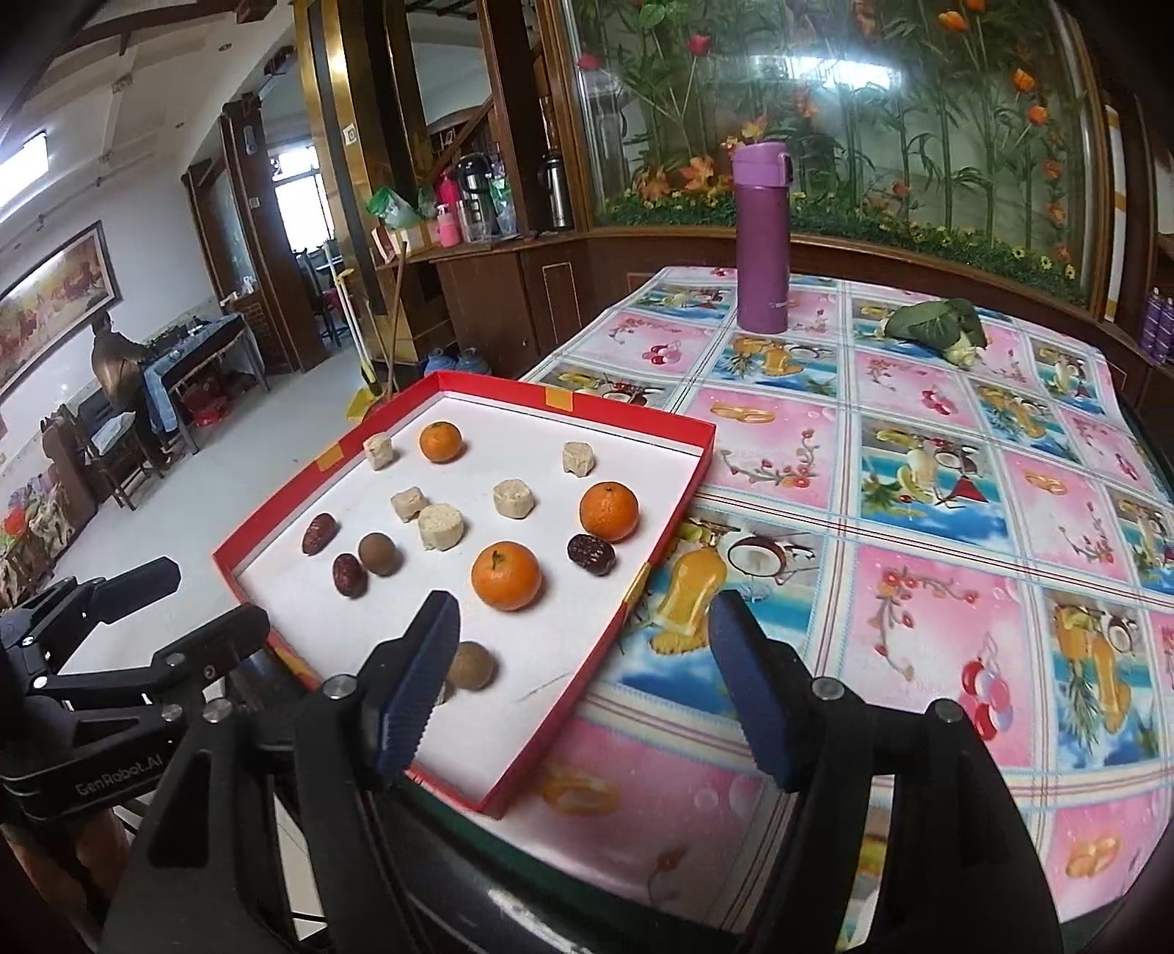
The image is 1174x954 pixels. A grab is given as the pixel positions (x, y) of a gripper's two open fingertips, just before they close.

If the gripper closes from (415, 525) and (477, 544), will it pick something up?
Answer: Yes

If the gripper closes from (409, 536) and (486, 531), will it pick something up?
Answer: Yes

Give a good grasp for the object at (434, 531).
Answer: [[409, 550], [480, 518]]

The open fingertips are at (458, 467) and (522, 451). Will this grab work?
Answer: No

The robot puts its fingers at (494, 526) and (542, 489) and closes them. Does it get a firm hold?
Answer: Yes

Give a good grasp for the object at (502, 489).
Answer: [[481, 514], [548, 496]]

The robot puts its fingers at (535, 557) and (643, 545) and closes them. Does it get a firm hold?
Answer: No

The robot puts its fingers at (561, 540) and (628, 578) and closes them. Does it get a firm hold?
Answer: Yes

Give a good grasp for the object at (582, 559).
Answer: [[555, 546], [627, 579]]

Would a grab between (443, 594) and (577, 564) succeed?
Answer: Yes

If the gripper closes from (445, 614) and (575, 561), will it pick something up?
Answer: Yes

